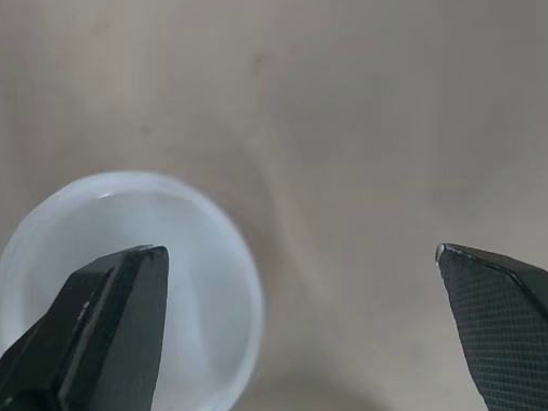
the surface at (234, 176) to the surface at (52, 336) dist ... 5.8 cm
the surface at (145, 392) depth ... 7.7 cm
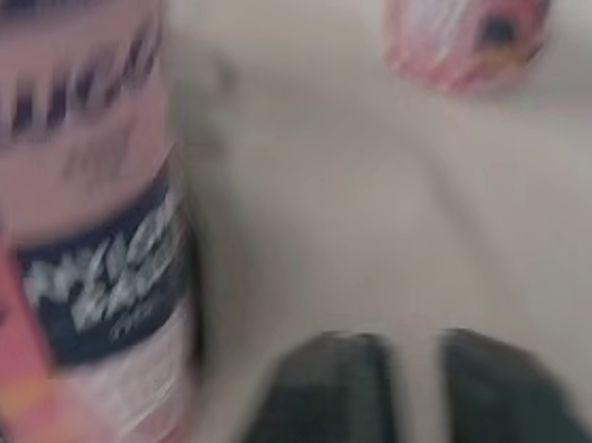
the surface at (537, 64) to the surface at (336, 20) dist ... 7.7 cm
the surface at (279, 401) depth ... 7.7 cm
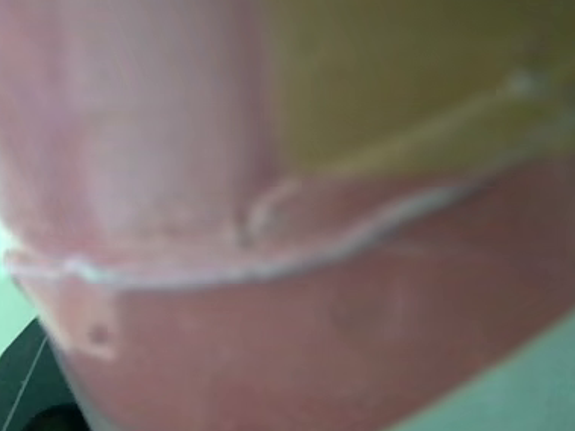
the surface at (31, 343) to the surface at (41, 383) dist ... 0.6 cm
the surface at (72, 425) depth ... 7.0 cm
